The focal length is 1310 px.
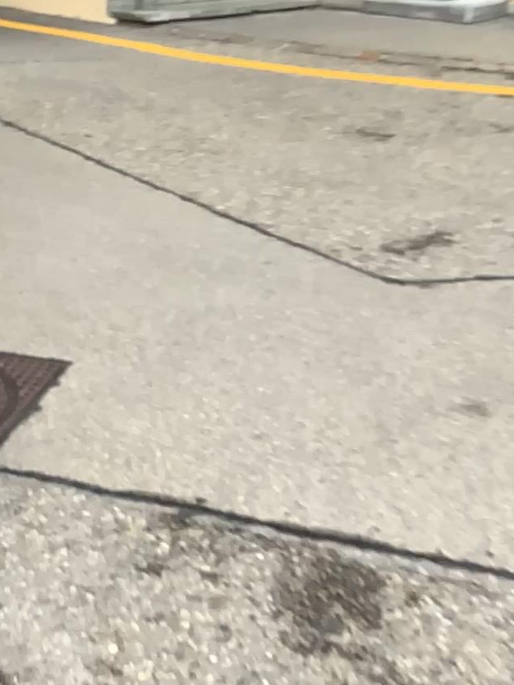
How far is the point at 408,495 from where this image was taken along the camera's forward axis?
2.86 m

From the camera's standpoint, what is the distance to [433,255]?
4412mm

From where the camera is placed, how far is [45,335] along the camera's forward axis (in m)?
3.62

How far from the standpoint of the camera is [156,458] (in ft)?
9.74

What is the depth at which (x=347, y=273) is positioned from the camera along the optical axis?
13.8 ft

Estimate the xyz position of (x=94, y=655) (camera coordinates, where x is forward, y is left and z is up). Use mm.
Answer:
(2295, 287, -555)

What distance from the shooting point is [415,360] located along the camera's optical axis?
3579mm

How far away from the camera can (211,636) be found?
2.37 metres

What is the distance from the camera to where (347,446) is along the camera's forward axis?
10.1ft

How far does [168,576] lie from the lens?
255 cm
